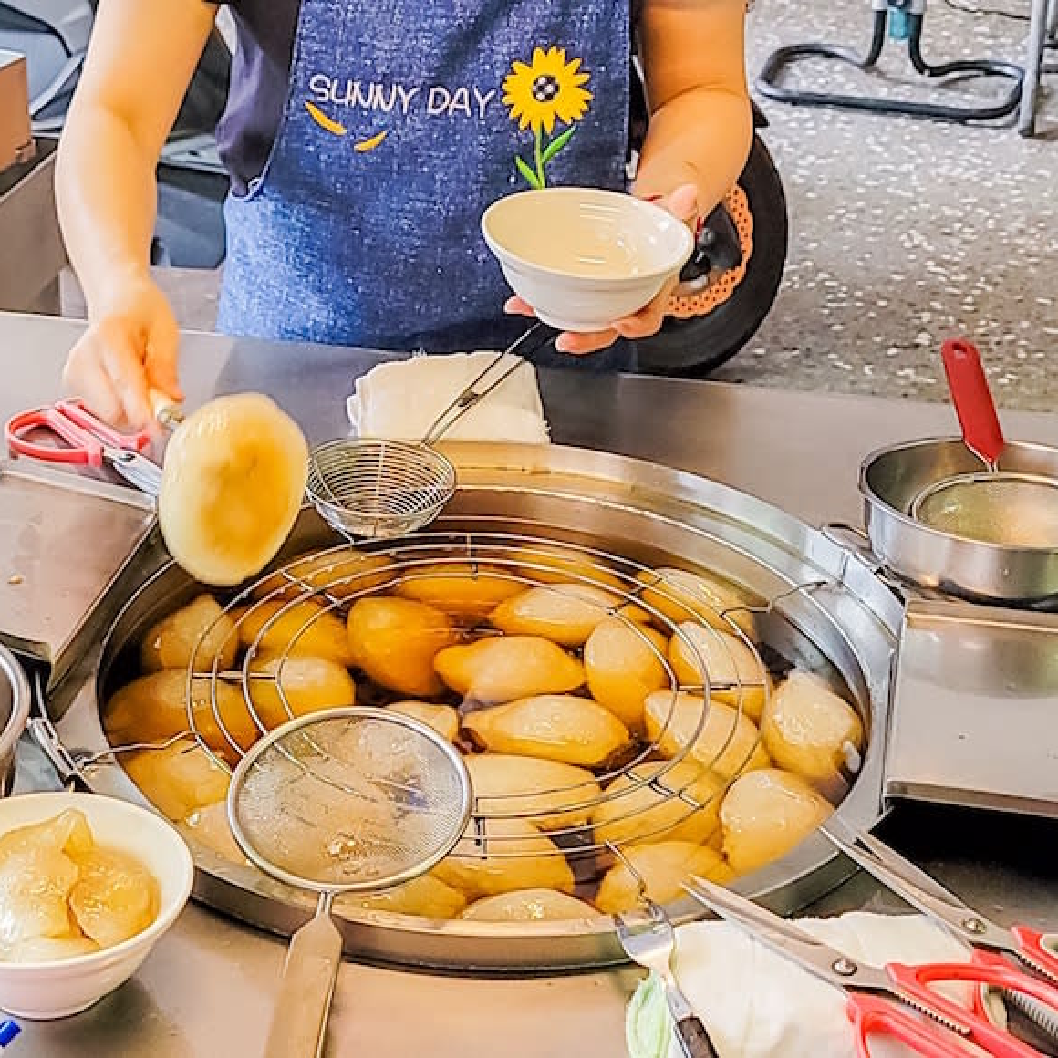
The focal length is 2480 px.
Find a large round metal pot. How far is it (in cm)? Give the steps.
Pixel: (604, 518)
Edges: (101, 788), (889, 591)
Apparent size = √((889 − 101)² + (788 − 591)²) = 812 px
True size ≈ 42.4 cm
Distance from the camera = focal length × true size / apparent size = 2480 × 42.4 / 812 = 129.5 cm
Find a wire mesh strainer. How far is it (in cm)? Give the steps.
Pixel: (402, 466)
Edges: (327, 524), (559, 332)
Apparent size = √((559 − 327)² + (524 − 332)²) = 301 px
True size ≈ 16.4 cm
Distance from the camera = focal length × true size / apparent size = 2480 × 16.4 / 301 = 135.1 cm
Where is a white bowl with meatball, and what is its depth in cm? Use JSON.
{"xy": [55, 923], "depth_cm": 101.9}
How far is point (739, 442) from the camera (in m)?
1.402
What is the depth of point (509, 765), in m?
1.199
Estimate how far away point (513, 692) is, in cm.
126.1
